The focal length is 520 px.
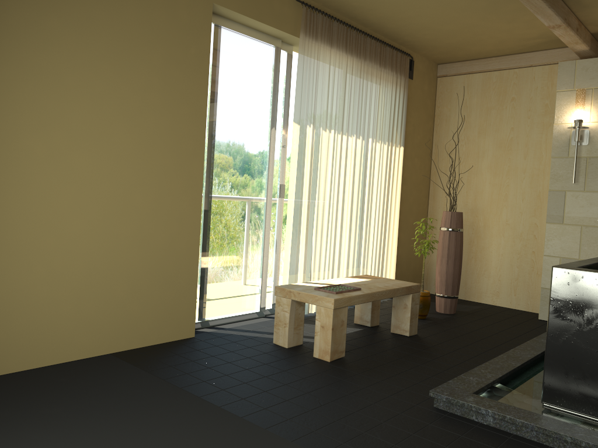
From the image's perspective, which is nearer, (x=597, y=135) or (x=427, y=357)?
(x=427, y=357)

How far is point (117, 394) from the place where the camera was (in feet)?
8.33

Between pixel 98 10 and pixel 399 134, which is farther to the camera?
pixel 399 134

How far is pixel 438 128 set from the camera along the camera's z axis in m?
5.97

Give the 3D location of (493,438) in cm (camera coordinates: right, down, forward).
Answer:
(86, 99, 230)

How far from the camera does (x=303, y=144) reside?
14.1ft

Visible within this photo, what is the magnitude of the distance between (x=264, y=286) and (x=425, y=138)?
2.75 metres

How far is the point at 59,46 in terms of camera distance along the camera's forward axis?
2802 millimetres

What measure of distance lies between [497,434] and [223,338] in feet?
6.30

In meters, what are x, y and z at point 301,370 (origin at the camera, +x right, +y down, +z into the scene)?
(0.02, 0.91, 3.06)

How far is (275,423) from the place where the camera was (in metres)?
2.32

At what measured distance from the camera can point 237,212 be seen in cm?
407

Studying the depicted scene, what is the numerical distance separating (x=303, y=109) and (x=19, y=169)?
88.6 inches

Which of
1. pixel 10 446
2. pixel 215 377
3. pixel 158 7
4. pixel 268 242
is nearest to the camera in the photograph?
pixel 10 446

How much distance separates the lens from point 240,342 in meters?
3.56

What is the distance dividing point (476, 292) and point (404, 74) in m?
2.47

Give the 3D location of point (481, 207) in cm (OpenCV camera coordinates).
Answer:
(198, -10, 563)

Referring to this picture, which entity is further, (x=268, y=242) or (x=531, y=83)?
(x=531, y=83)

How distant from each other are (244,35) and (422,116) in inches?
101

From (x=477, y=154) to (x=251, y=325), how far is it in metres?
3.22

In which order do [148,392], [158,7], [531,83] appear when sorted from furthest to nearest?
[531,83] → [158,7] → [148,392]

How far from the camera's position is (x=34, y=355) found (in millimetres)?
2814

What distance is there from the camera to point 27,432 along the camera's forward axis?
6.88 feet
